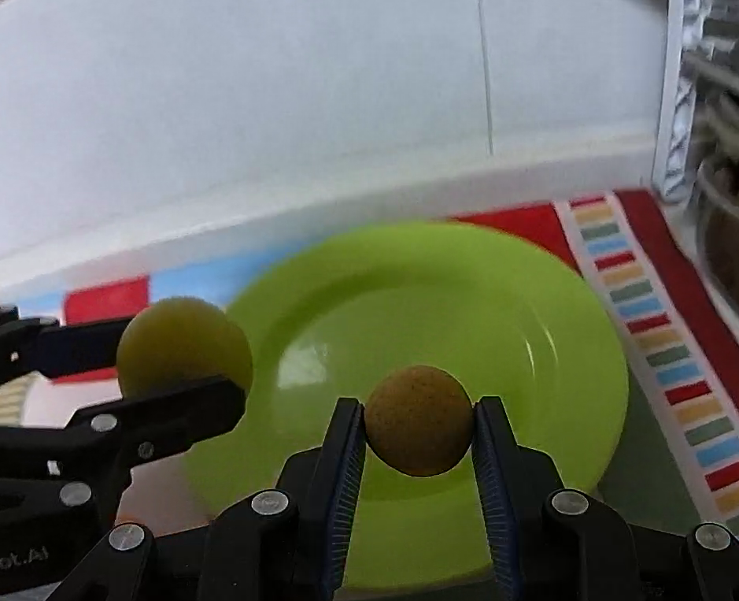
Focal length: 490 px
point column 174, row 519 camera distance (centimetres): 20.9
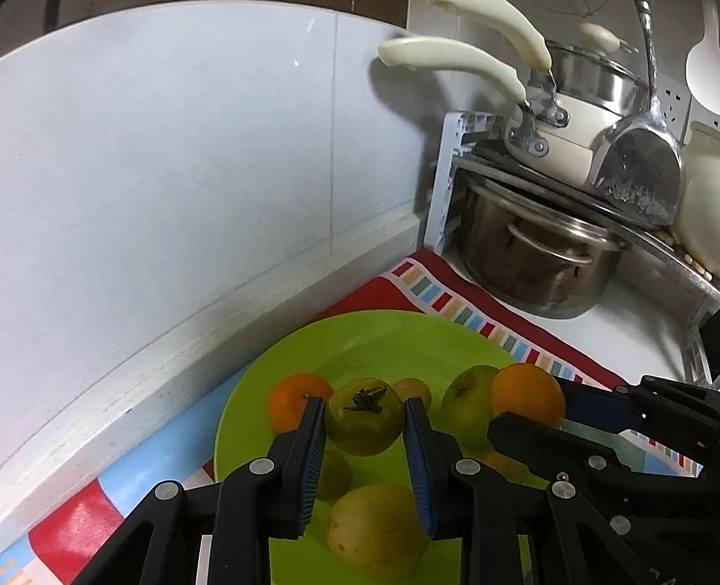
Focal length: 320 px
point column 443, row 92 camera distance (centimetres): 29.4
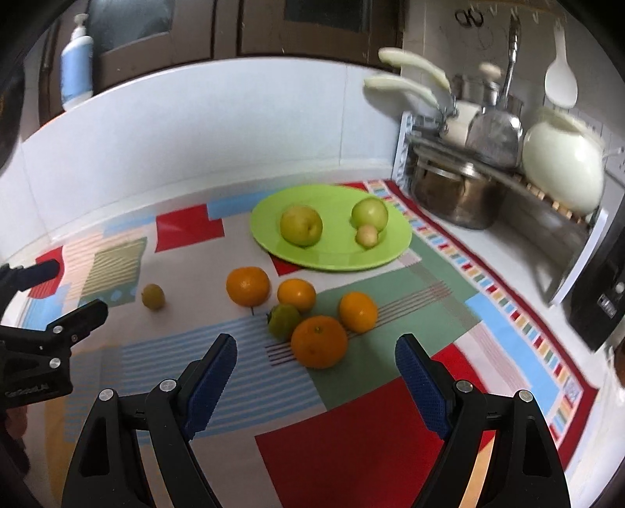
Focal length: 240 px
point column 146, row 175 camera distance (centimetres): 28.7
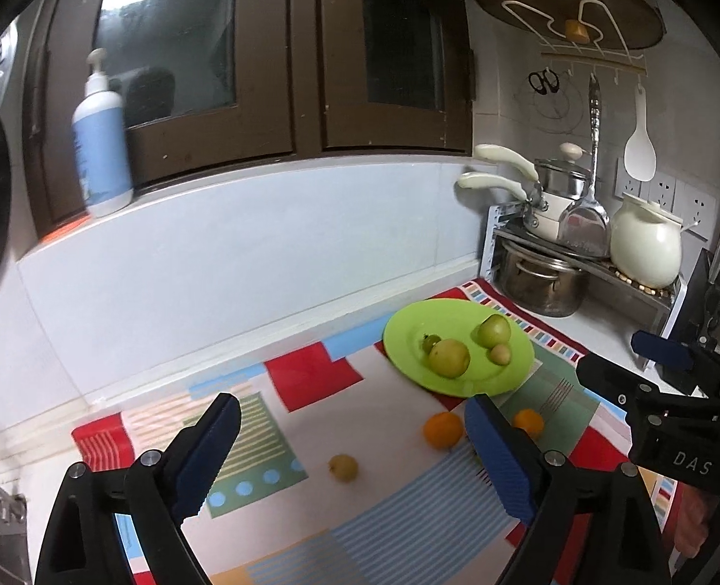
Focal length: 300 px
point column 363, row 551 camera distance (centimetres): 17.9
